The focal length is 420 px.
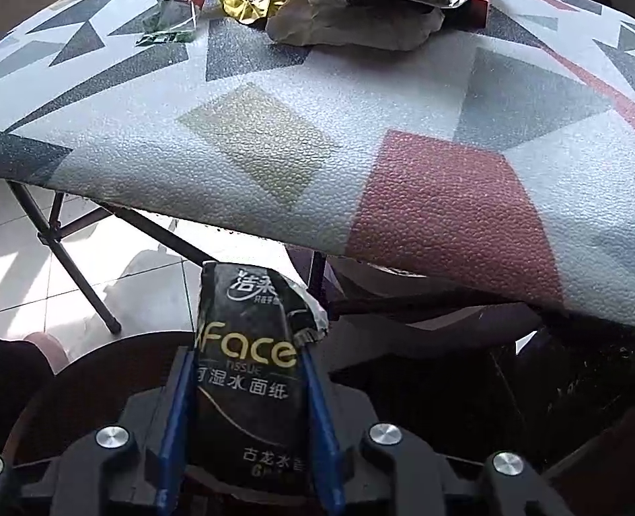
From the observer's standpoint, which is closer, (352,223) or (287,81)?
(352,223)

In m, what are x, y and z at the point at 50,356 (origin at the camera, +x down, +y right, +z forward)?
(0.172, -0.447, 0.584)

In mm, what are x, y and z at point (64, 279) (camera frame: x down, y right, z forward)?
(45, -514, 734)

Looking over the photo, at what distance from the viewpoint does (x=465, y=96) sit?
0.668 feet

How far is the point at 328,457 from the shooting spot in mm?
77

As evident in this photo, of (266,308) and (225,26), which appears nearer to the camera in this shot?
(266,308)

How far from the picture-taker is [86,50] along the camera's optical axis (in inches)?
11.23

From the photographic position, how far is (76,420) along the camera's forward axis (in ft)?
0.897

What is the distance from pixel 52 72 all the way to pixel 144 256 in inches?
21.66

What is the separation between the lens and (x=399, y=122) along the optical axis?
18.6 centimetres

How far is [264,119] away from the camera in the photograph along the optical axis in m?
0.190

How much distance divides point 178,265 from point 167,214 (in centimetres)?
62.3

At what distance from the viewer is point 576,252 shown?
0.139 meters

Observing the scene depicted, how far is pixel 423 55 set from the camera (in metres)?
0.237

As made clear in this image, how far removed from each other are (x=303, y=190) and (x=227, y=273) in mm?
58

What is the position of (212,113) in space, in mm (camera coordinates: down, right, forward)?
(-74, -51, 196)

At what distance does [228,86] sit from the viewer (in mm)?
214

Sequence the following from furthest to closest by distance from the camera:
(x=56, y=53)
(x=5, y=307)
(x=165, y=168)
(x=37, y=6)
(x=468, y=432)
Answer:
(x=37, y=6)
(x=5, y=307)
(x=468, y=432)
(x=56, y=53)
(x=165, y=168)

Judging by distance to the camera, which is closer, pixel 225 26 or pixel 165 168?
pixel 165 168

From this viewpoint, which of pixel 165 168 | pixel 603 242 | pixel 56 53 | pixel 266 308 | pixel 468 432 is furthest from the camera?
pixel 468 432

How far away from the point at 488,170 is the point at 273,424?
0.437ft

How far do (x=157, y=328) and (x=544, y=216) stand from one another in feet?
2.145

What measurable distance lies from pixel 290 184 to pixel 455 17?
25.3 cm
